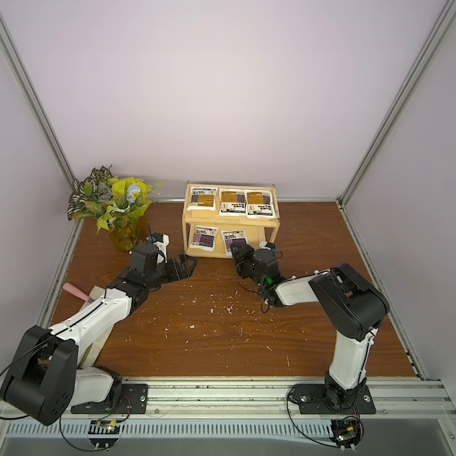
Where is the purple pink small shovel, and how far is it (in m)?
(75, 291), 0.946 m
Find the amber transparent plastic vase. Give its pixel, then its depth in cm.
(125, 233), 107.9 cm
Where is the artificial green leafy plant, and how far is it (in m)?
(100, 196), 1.019 m
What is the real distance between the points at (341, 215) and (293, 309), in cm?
66.5
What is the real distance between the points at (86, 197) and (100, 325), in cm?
54.6
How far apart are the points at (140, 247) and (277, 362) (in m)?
0.533
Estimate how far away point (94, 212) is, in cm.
89.4
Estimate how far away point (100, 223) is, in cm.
88.1
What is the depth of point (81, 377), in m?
0.540
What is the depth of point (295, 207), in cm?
124.2
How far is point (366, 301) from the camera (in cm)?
52.6
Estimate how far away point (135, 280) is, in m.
0.681
